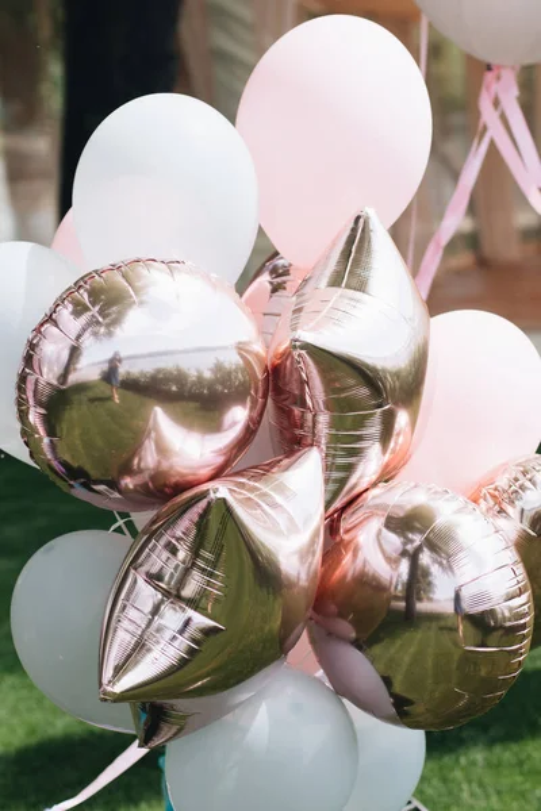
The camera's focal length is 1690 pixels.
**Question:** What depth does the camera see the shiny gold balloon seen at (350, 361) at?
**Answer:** 220.7 cm

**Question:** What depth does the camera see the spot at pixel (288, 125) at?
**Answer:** 250.1 cm

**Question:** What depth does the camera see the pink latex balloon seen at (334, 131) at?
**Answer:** 248.8 cm

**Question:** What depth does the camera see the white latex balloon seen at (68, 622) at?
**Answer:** 238.8 cm

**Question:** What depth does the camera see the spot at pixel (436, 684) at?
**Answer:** 223.2 cm

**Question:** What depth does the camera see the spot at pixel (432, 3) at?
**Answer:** 363.1 cm

